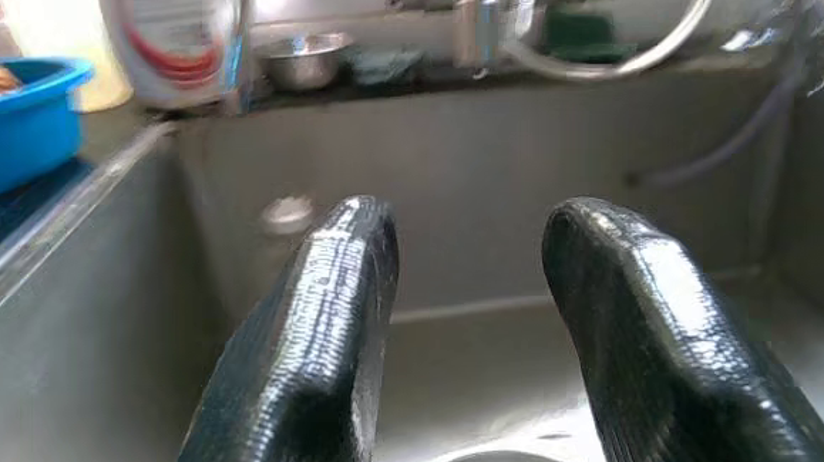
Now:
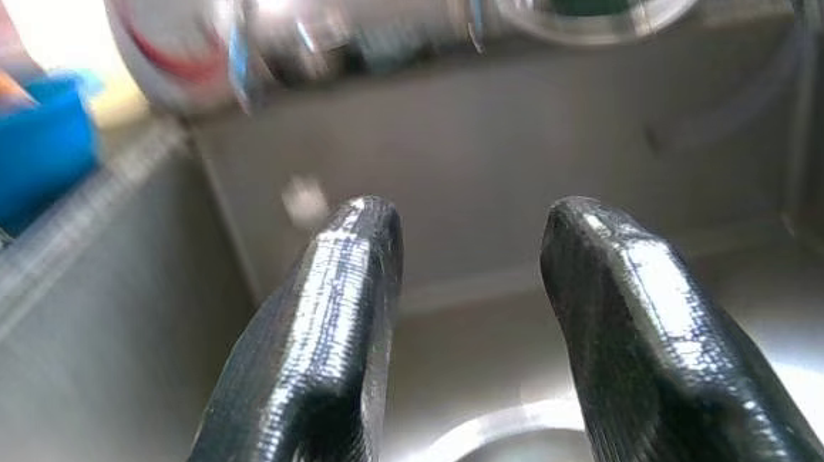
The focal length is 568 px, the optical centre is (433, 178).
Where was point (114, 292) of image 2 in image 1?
[90, 290]
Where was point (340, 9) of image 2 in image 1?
[338, 19]
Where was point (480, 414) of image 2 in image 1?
[451, 438]
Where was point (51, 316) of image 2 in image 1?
[27, 312]
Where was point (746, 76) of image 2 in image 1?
[724, 120]
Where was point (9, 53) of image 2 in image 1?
out of view
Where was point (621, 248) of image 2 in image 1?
on the gripper
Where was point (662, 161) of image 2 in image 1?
[640, 196]
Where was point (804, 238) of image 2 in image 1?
[767, 279]
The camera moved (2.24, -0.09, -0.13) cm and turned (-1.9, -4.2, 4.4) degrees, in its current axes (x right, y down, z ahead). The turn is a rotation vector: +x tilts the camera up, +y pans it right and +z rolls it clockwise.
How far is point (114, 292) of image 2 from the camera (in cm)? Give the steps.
Match in image 1: (90, 290)
Lens distortion: small
With the camera's turn undone = (90, 290) rotated by (1.9, 4.2, -4.4) degrees = (155, 290)
Disparity in x = 155 - 114 = 41 px
Pixels from centre = 155 - 433 = -278 px
Depth = (focal length * move right - pixels from centre * move ahead) / disparity = (568 * 2.24 - (-278) * (-0.13)) / 41 = (1272.32 - 36.14) / 41 = 1236.18 / 41 = 30.2 cm
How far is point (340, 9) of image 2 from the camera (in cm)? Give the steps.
Match in image 1: (338, 19)
Lens distortion: small
With the camera's turn undone = (338, 19) rotated by (1.9, 4.2, -4.4) degrees = (367, 6)
Disparity in x = 367 - 340 = 27 px
Pixels from centre = 367 - 433 = -66 px
Depth = (focal length * move right - pixels from centre * move ahead) / disparity = (568 * 2.24 - (-66) * (-0.13)) / 27 = (1272.32 - 8.58) / 27 = 1263.74 / 27 = 46.8 cm
